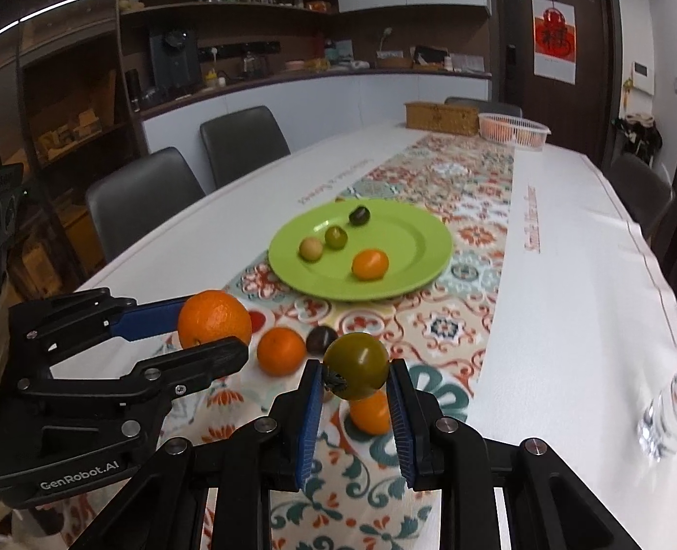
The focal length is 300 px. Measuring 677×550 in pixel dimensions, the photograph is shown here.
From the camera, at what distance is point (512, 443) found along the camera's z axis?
0.17m

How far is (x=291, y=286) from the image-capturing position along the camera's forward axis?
0.989 feet

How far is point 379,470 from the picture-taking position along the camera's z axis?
0.17 m

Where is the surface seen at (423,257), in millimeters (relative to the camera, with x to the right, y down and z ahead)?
(96, -20, 333)

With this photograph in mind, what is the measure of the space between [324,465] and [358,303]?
0.538 feet

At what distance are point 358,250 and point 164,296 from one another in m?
0.26

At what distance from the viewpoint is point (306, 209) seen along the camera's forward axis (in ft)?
1.62

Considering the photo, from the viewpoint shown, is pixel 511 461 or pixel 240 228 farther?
pixel 240 228

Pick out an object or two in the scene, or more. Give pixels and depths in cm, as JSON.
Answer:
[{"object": "dark fruit", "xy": [318, 339], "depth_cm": 24.3}, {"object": "olive-green tomato", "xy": [357, 365], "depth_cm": 10.8}]

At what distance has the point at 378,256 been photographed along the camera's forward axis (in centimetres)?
30.8

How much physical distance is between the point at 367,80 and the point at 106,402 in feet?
7.35

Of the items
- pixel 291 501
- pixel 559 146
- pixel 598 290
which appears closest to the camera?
pixel 291 501

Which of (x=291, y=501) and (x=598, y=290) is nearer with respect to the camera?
(x=291, y=501)

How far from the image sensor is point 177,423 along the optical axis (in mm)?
206

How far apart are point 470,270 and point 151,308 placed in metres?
0.31

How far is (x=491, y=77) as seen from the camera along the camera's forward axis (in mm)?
1509

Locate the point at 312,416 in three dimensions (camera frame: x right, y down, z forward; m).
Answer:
(-0.009, 0.044, 0.086)

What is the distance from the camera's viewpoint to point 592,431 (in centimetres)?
15.1
